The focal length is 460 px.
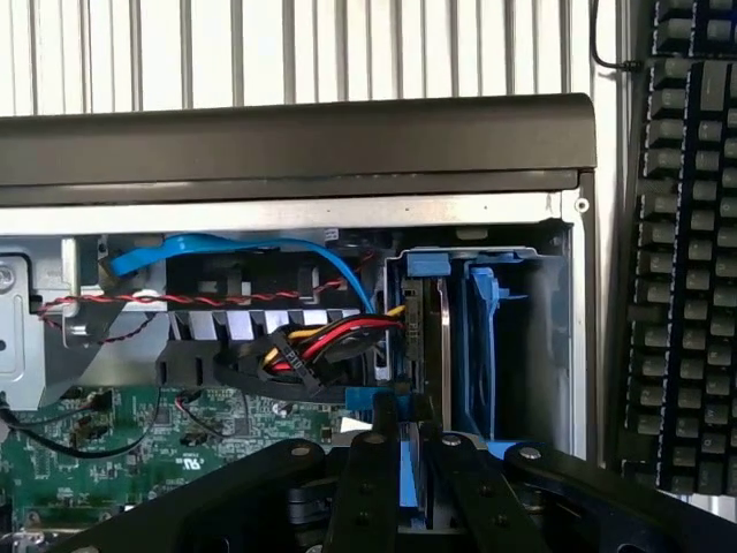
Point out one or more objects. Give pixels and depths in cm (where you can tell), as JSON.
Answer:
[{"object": "keyboard", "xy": [685, 232], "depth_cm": 28.8}, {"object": "blue data cable", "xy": [230, 248]}]

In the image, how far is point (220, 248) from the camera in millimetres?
178

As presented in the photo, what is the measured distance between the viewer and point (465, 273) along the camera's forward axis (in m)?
0.202

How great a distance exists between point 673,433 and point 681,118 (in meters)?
0.203

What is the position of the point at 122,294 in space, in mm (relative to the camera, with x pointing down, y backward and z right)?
(6, -212, -115)

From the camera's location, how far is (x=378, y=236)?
18.9 cm

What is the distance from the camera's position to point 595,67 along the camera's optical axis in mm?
323

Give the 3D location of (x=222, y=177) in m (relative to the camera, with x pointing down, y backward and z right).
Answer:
(-0.037, -0.163, -0.052)

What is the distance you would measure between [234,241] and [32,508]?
0.305 metres

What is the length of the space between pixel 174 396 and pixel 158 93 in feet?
0.746

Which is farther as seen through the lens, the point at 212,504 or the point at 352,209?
the point at 352,209

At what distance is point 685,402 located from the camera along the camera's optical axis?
28.4cm

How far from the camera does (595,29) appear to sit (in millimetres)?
323

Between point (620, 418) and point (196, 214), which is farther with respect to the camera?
point (620, 418)

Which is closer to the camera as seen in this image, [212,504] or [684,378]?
[212,504]

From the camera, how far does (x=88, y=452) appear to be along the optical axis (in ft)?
1.020

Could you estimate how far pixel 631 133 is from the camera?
31.2 centimetres

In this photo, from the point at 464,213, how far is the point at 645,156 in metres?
0.213
